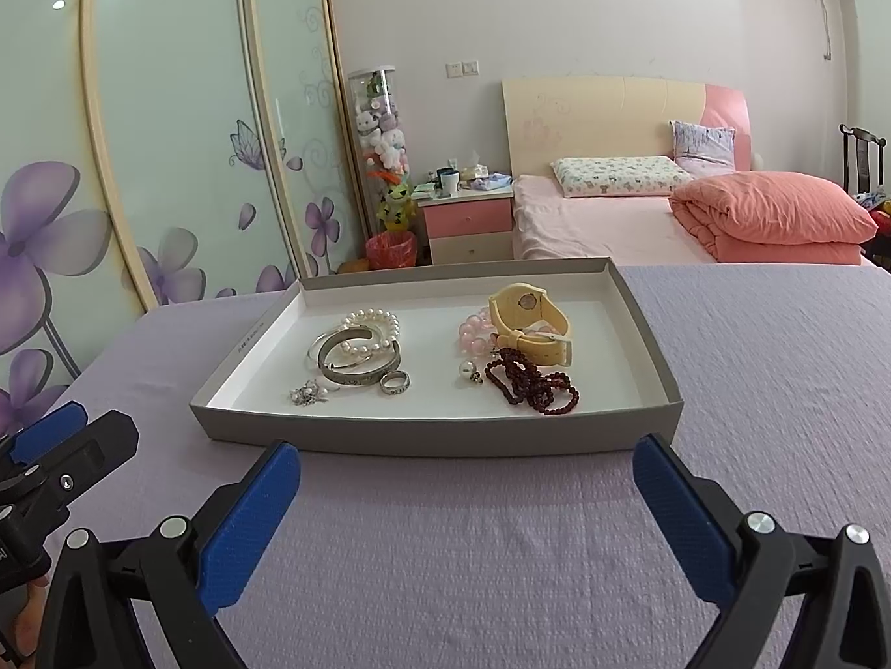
Is a gripper opening of 100 millimeters wide enough to fit around the yellow watch?
Yes.

versus the yellow watch, is the shallow grey tray at (x=436, y=439) farther or closer in camera depth?
Closer.

Quick one: in the image, is the shallow grey tray at (x=436, y=439) down or up from the yellow watch?
Down.

the move from the pearl earring at (x=469, y=372) to the shallow grey tray at (x=436, y=439) in camera left/right, up/down, forward/back? Measure in millimetres.
Left 18 millimeters; down 29 millimeters; back 77 millimeters.

